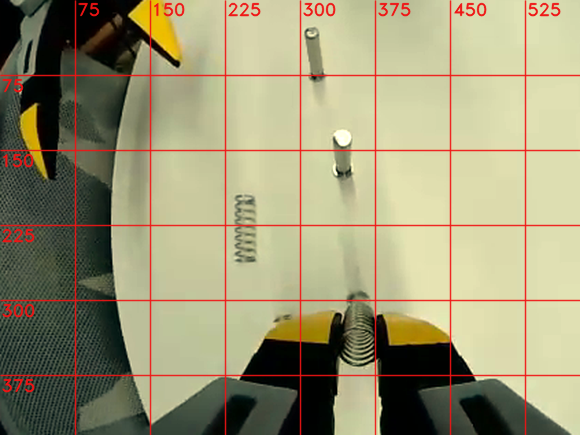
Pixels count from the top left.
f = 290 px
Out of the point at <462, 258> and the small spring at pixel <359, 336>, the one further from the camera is the point at <462, 258>.
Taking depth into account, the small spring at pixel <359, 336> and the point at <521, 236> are 18.2 cm apart.
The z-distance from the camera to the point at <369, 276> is 20.7 cm.
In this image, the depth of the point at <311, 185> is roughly 22.9 cm.
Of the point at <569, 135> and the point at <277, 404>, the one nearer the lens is the point at <277, 404>.
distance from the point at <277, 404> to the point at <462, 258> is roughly 19.4 cm
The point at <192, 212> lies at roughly 24.5 cm from the camera.
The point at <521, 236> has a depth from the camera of 18.6 cm.
